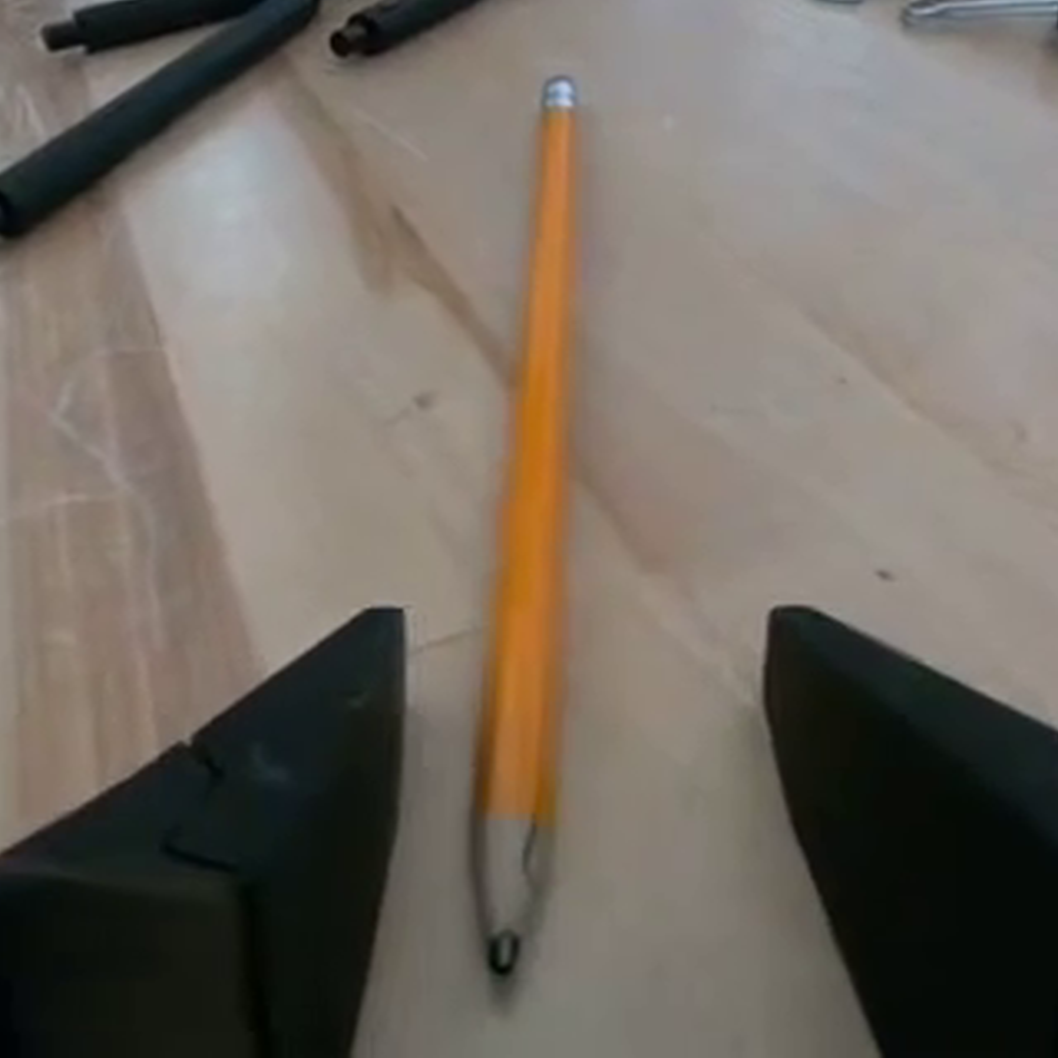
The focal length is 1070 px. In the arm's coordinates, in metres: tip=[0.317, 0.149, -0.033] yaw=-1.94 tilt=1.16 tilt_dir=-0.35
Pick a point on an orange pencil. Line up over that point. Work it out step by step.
Orange pencil: at (530, 497)
Going straight down, the gripper lands at: (584, 678)
Gap right in the picture ≈ -0.006 m
Gap up in the picture ≈ 0.023 m
Picture right, in the arm's axes = (cos(yaw), sin(yaw)) = (cos(-1.94), sin(-1.94)) = (-0.361, -0.933)
Picture up, in the arm's axes = (-sin(yaw), cos(yaw)) = (0.933, -0.361)
Move = gap right × picture right + gap up × picture up = -0.006 × (-0.361, -0.933) + 0.023 × (0.933, -0.361) = (0.024, -0.003) m
Target = tip + move = (0.317, 0.149) + (0.024, -0.003) = (0.341, 0.146) m
Length of the move = √(0.024² + (-0.003)²) = 0.024 m
Lined up before the move (within 0.02 m)? 0.024 ≥ 0.02, so no
